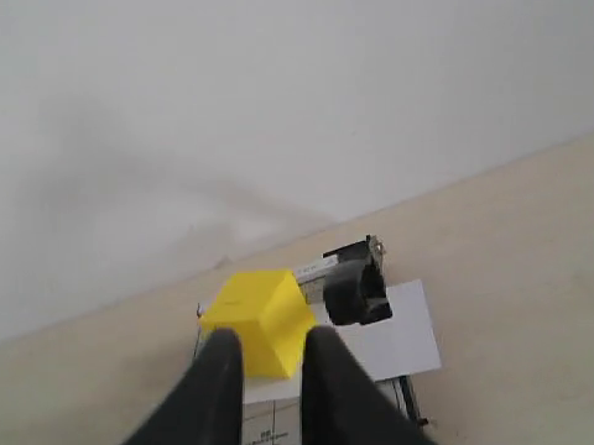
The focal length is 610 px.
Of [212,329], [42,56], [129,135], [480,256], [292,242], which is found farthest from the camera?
[292,242]

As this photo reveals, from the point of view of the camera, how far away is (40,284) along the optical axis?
77.0 cm

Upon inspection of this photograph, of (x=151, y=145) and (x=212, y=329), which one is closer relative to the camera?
(x=212, y=329)

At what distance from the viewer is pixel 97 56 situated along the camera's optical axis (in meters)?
0.61

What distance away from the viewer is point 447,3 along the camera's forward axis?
1.949 feet

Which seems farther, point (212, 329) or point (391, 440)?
point (212, 329)

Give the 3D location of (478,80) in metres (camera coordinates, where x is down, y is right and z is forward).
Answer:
(-0.147, 0.187, 0.638)

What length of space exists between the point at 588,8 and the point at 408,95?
18.5 centimetres

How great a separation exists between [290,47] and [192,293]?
308 mm

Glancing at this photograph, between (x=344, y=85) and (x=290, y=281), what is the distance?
0.25 meters

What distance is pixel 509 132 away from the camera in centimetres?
67.1

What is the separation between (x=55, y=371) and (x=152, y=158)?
10.61 inches

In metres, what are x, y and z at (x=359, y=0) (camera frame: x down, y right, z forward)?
(-0.215, 0.060, 0.590)

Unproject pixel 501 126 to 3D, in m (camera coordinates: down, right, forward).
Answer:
(-0.104, 0.220, 0.667)

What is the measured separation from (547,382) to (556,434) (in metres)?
0.04

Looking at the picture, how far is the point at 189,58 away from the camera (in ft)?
2.02

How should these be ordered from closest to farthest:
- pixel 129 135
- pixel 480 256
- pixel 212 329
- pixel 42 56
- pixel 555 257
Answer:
pixel 212 329, pixel 555 257, pixel 480 256, pixel 42 56, pixel 129 135

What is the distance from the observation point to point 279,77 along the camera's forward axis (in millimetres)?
629

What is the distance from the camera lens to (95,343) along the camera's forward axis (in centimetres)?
71.7

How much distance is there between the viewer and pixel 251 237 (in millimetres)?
739

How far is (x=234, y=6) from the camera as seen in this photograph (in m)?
0.59

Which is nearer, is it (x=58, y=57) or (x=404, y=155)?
(x=58, y=57)

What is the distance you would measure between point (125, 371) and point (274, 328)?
253 mm
